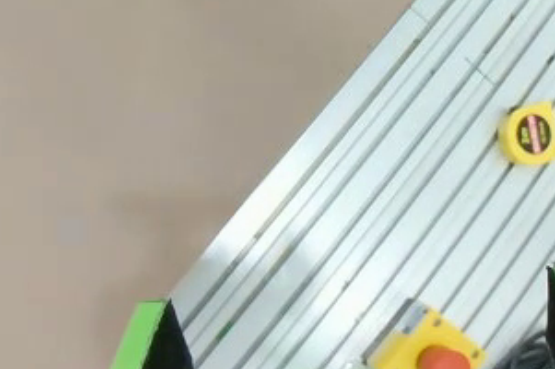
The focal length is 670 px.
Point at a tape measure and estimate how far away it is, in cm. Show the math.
Location: (530, 131)
Edges: (528, 104), (528, 165)
Apparent size = 165 - 104 = 61 px
Real size ≈ 5.9 cm
Distance = focal length * real size / apparent size = 670 * 5.9 / 61 = 64.8 cm
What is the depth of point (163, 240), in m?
0.427
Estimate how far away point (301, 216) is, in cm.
59.5
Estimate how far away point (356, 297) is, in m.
0.597
